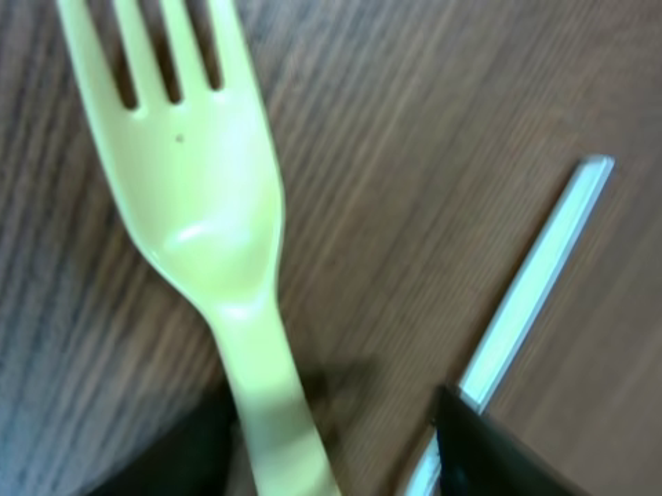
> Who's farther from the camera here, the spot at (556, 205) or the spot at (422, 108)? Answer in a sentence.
Of the spot at (556, 205) and the spot at (422, 108), the one farther from the camera is the spot at (556, 205).
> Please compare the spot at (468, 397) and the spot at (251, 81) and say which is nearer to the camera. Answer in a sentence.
Between the spot at (468, 397) and the spot at (251, 81), the one more in the foreground is the spot at (251, 81).
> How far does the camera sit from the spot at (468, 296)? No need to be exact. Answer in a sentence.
The z-distance from the camera to the spot at (468, 296) is 12 cm.
